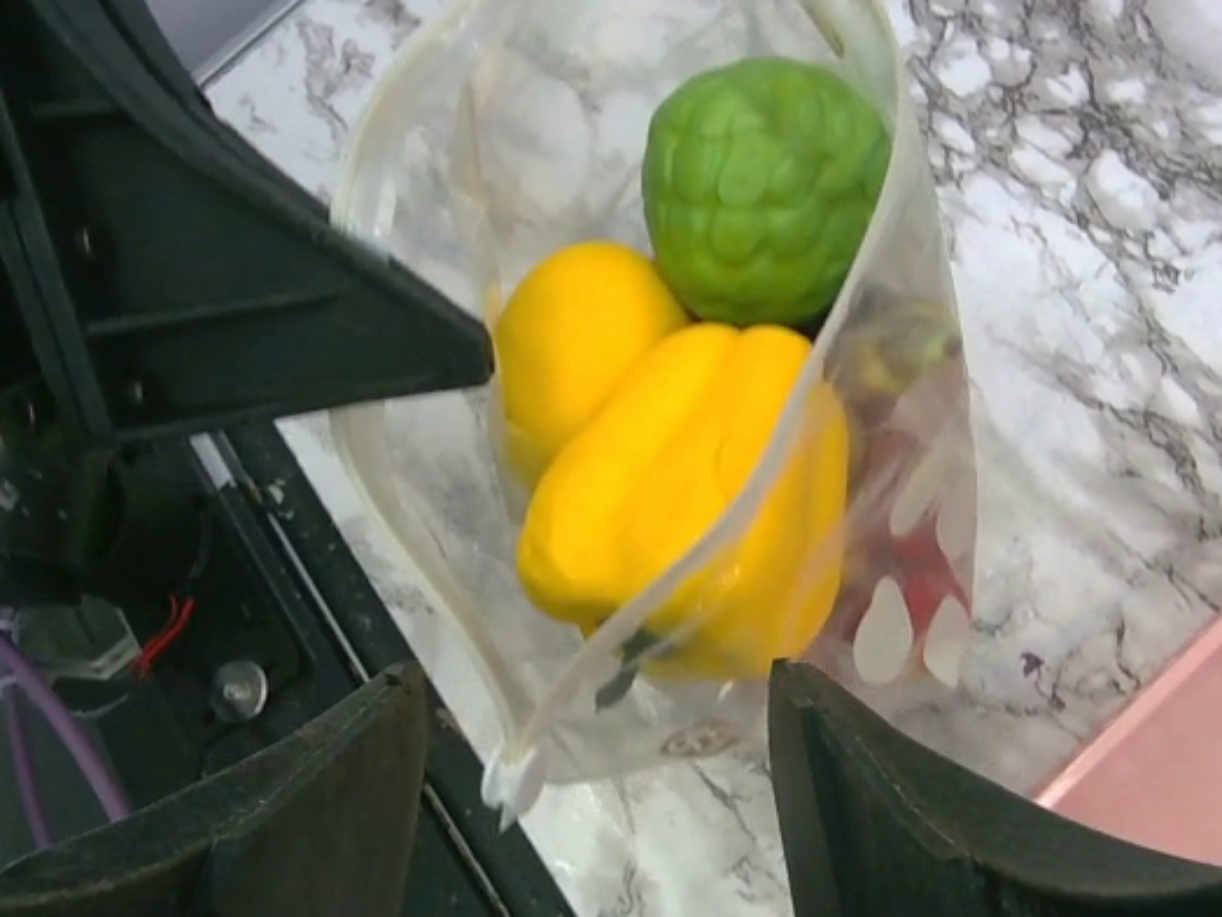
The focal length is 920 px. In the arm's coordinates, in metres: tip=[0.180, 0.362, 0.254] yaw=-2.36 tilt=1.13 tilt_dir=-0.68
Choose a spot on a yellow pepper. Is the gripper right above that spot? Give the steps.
Yellow pepper: at (668, 453)
Where the gripper would land: (690, 723)
Offset right in the picture ≈ 0.002 m
Offset up in the picture ≈ 0.059 m
Picture right, in the arm's axes = (cos(yaw), sin(yaw)) = (cos(-2.36), sin(-2.36)) = (-0.710, -0.704)
Picture up, in the arm's axes = (-sin(yaw), cos(yaw)) = (0.704, -0.710)
Move = offset right × picture right + offset up × picture up = 0.002 × (-0.710, -0.704) + 0.059 × (0.704, -0.710) = (0.040, -0.043) m
New position = tip + move = (0.180, 0.362) + (0.040, -0.043) = (0.220, 0.319) m
Distance to move = √(0.040² + (-0.043)²) = 0.059 m
Lined up (within 0.02 m)? 0.059 ≥ 0.02, so no
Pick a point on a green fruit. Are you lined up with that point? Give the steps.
Green fruit: at (766, 152)
Where the gripper would land: (690, 723)
Offset right in the picture ≈ 0.028 m
Offset up in the picture ≈ 0.140 m
Picture right, in the arm's axes = (cos(yaw), sin(yaw)) = (cos(-2.36), sin(-2.36)) = (-0.710, -0.704)
Picture up, in the arm's axes = (-sin(yaw), cos(yaw)) = (0.704, -0.710)
Move = offset right × picture right + offset up × picture up = 0.028 × (-0.710, -0.704) + 0.140 × (0.704, -0.710) = (0.079, -0.119) m
New position = tip + move = (0.180, 0.362) + (0.079, -0.119) = (0.259, 0.243) m
Distance to move = √(0.079² + (-0.119)²) = 0.143 m
Lined up (within 0.02 m)? 0.143 ≥ 0.02, so no
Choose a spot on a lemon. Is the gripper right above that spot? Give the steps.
Lemon: at (595, 304)
Where the gripper would land: (690, 723)
Offset right in the picture ≈ -0.023 m
Offset up in the picture ≈ 0.116 m
Picture right, in the arm's axes = (cos(yaw), sin(yaw)) = (cos(-2.36), sin(-2.36)) = (-0.710, -0.704)
Picture up, in the arm's axes = (-sin(yaw), cos(yaw)) = (0.704, -0.710)
Move = offset right × picture right + offset up × picture up = -0.023 × (-0.710, -0.704) + 0.116 × (0.704, -0.710) = (0.098, -0.066) m
New position = tip + move = (0.180, 0.362) + (0.098, -0.066) = (0.278, 0.296) m
Distance to move = √(0.098² + (-0.066)²) = 0.118 m
Lined up (within 0.02 m)? 0.118 ≥ 0.02, so no
